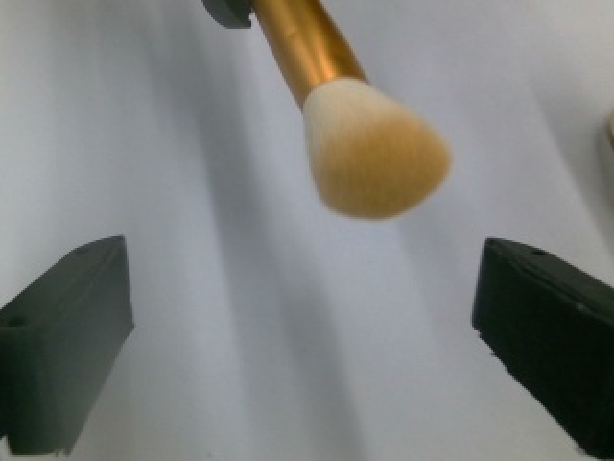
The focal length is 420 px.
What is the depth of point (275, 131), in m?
0.209
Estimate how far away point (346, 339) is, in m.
0.176
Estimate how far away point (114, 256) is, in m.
0.087
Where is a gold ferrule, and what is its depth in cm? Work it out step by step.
Pixel: (313, 54)
Edge pixels: (274, 57), (334, 27)
Size in pixels = sqrt((334 - 274)**2 + (57 - 27)**2) = 67 px
Real size ~ 1.7 cm
Depth = focal length * real size / size in pixels = 420 * 1.7 / 67 = 10.7 cm
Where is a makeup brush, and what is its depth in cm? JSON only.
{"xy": [377, 148], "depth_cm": 8.7}
